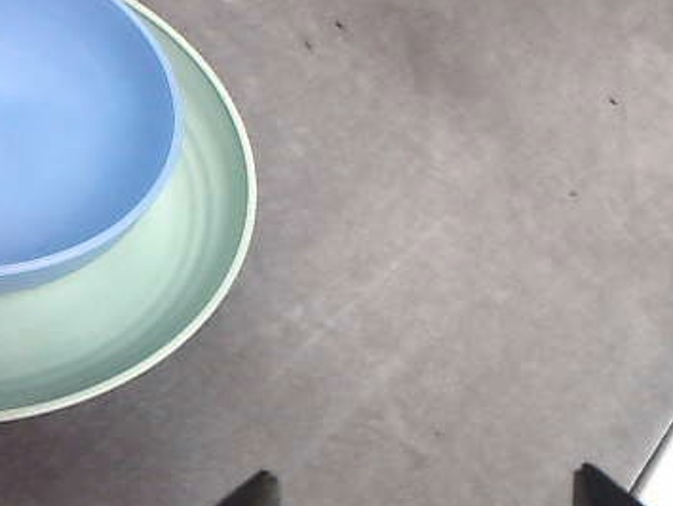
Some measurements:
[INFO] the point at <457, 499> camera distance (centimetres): 34.2
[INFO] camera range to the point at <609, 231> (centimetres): 44.0
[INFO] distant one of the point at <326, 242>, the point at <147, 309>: point at <326, 242>
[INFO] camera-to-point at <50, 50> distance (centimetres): 33.5
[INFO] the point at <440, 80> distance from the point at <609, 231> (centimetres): 11.8
